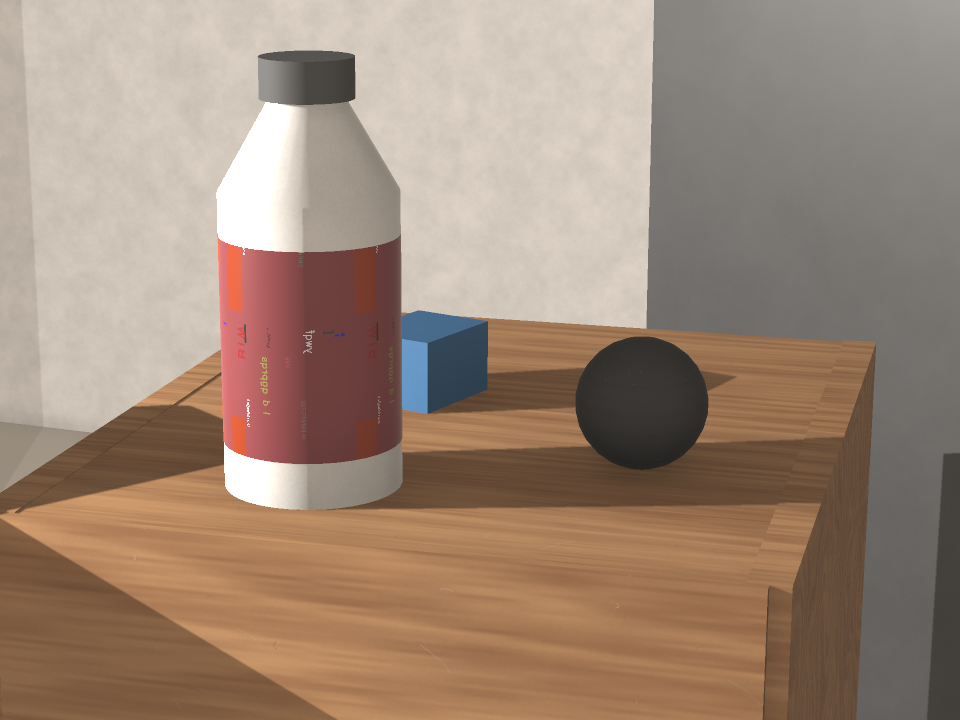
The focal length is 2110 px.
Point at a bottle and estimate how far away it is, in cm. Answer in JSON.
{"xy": [310, 297], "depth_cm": 64.2}
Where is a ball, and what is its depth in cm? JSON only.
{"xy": [641, 402], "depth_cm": 67.6}
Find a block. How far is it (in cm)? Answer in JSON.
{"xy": [442, 360], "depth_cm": 76.5}
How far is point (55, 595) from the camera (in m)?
0.655
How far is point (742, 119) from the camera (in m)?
1.126
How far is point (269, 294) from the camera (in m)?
0.643
